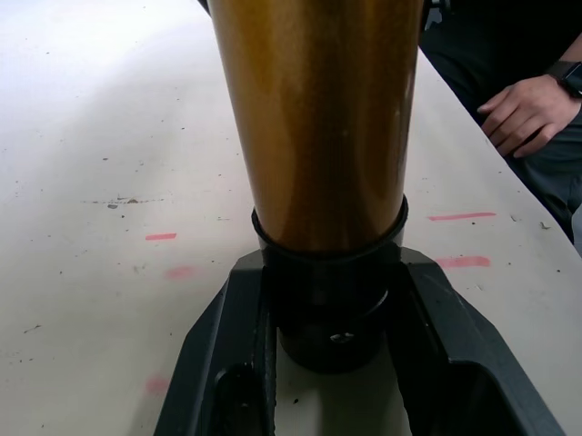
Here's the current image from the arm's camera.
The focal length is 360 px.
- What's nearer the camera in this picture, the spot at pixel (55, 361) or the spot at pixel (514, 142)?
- Looks like the spot at pixel (55, 361).
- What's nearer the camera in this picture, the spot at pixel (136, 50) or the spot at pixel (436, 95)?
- Looks like the spot at pixel (436, 95).
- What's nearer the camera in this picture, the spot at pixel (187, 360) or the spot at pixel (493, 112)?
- Looks like the spot at pixel (187, 360).
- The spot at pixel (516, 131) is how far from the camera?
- Roughly 0.536 m.
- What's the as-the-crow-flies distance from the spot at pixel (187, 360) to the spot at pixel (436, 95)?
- Approximately 0.169 m.
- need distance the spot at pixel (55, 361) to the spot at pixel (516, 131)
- I'd say 0.621 m.
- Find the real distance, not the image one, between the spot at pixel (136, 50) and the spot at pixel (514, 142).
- Just about 0.534 m.
